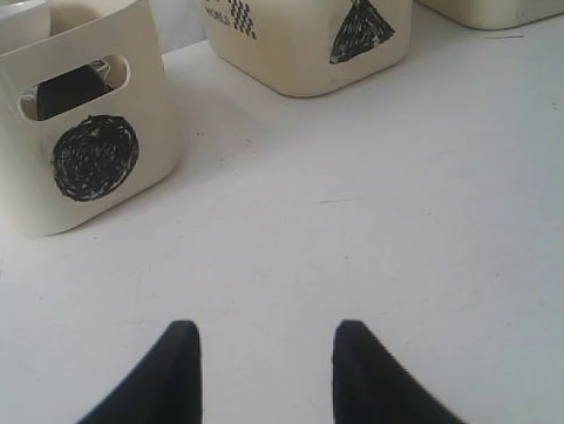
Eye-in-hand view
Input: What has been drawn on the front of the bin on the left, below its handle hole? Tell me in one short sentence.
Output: It has a scribbled, filled-in black circle on it.
Input: Need depth of the triangle bin at x=297, y=15 from the camera.
Output: Maybe 48.5 cm.
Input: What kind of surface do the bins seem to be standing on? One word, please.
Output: Table
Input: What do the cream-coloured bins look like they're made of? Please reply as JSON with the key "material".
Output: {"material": "plastic"}
